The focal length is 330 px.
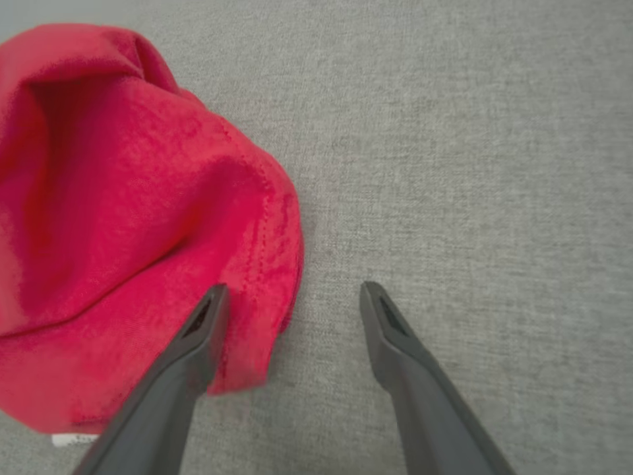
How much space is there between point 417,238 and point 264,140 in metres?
0.08

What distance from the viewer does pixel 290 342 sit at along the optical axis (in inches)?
4.16

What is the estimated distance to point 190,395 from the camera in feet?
0.24

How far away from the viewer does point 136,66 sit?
100mm

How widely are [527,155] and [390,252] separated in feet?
0.19

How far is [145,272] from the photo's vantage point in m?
0.11

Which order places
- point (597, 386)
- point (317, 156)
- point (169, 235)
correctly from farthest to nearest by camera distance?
point (317, 156)
point (169, 235)
point (597, 386)

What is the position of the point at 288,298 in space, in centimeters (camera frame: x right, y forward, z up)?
(-0.9, 10.3, -2.0)

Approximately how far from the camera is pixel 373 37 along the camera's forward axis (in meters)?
0.16

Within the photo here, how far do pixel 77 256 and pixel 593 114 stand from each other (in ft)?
0.61

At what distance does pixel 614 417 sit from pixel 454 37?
0.15 metres

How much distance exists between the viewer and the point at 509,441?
0.279 ft

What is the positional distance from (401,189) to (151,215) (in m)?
0.09

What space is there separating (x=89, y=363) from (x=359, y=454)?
0.09 metres

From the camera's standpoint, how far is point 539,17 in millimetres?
146

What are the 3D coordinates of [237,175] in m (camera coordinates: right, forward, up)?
(-0.025, 0.103, 0.020)

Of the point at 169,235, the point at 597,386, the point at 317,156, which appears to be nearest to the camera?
the point at 597,386

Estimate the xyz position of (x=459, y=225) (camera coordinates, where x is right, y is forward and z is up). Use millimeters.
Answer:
(46, 110, 4)

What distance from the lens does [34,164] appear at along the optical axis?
9.1 cm

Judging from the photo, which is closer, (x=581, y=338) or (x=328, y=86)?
(x=581, y=338)

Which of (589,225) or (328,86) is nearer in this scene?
(589,225)

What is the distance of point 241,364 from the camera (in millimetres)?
101

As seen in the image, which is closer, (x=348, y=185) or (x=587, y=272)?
(x=587, y=272)
